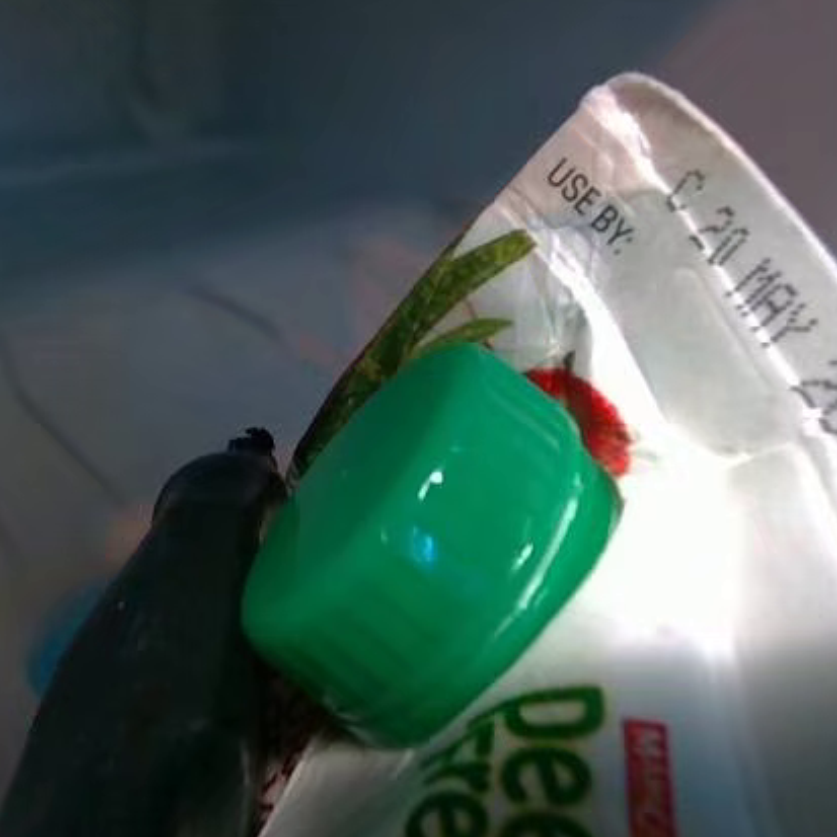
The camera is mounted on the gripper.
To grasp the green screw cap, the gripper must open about 1.1 inches.
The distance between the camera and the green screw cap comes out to 2.2 inches.
